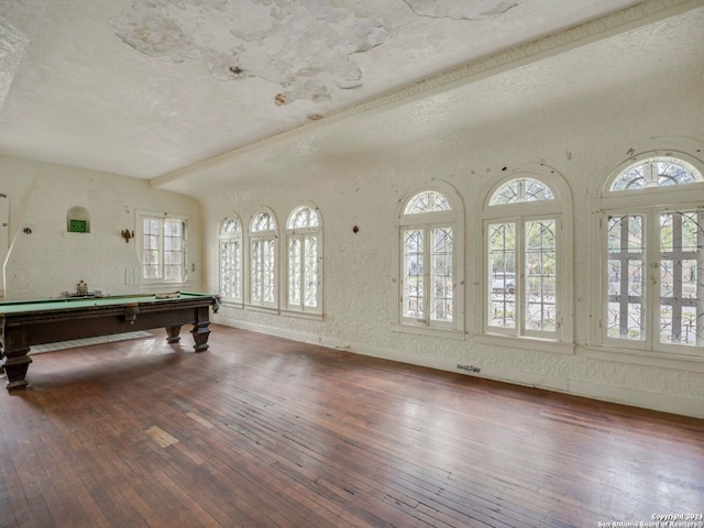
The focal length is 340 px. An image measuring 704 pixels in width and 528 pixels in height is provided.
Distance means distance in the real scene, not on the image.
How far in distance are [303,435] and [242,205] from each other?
5388mm

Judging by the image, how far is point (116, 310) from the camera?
4.12 metres

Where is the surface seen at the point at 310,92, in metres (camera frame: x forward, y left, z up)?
(3.41, 0.42, 1.74)

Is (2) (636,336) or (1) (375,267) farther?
(1) (375,267)

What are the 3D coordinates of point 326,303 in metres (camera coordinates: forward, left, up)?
(5.54, 0.43, -0.64)

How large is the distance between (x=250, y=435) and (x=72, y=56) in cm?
345

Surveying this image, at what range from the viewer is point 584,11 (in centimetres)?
227

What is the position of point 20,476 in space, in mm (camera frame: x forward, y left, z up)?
(2107, 2080, -1335)

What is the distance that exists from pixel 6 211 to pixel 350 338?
5860 mm

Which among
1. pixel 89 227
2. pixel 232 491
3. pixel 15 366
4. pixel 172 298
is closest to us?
pixel 232 491

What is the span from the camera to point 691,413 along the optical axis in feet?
9.60

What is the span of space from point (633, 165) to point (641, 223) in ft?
1.84

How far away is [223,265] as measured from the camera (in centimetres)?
749

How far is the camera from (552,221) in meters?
3.61

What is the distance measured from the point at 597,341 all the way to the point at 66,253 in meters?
7.98

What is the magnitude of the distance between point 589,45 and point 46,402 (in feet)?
18.2

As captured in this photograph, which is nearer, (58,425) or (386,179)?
(58,425)

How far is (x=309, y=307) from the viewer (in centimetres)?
578

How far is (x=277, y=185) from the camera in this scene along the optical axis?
620 centimetres

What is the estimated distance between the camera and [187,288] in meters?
7.66

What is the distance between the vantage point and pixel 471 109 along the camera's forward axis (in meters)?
3.33

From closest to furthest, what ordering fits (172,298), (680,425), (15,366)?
(680,425)
(15,366)
(172,298)
